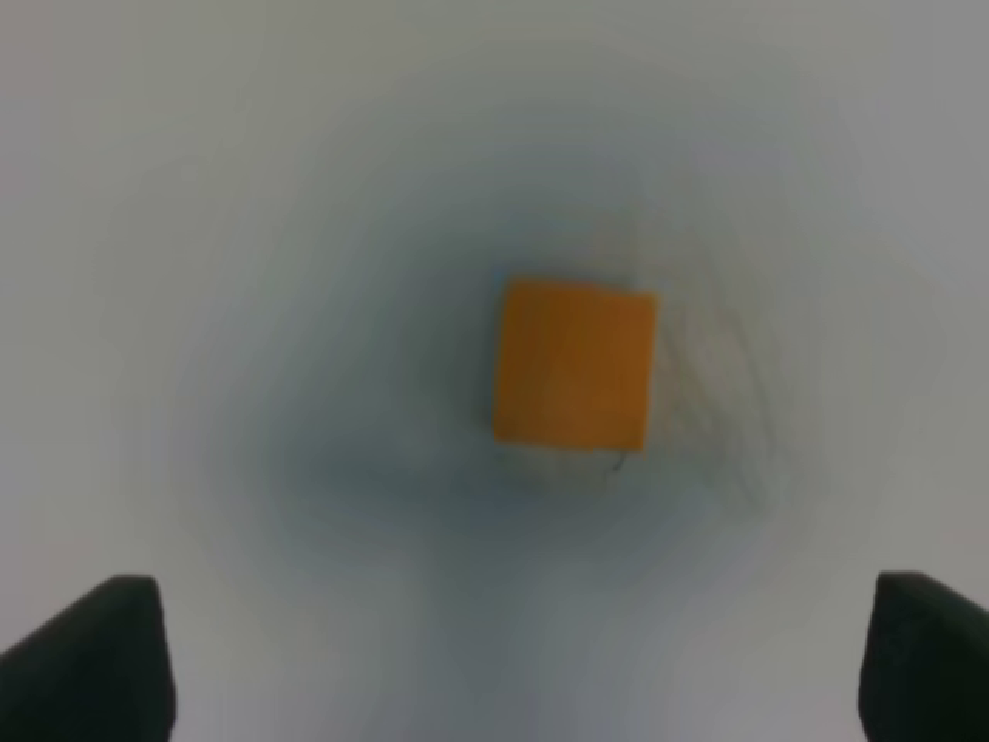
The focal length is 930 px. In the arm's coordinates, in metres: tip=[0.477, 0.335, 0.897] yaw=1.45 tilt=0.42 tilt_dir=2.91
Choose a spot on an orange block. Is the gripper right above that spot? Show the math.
Orange block: at (575, 356)
Going straight down, the gripper lands at: (490, 487)
Error right in the picture ≈ 0.021 m
Error up in the picture ≈ 0.037 m
Picture right, in the arm's axes = (cos(yaw), sin(yaw)) = (cos(1.45), sin(1.45)) = (0.121, 0.993)
Picture up, in the arm's axes = (-sin(yaw), cos(yaw)) = (-0.993, 0.121)
Move = error right × picture right + error up × picture up = 0.021 × (0.121, 0.993) + 0.037 × (-0.993, 0.121) = (-0.034, 0.025) m
Target = tip + move = (0.477, 0.335) + (-0.034, 0.025) = (0.443, 0.360) m
Length of the move = √((-0.034)² + 0.025²) = 0.042 m
Lined up (within 0.02 m)? 0.042 ≥ 0.02, so no
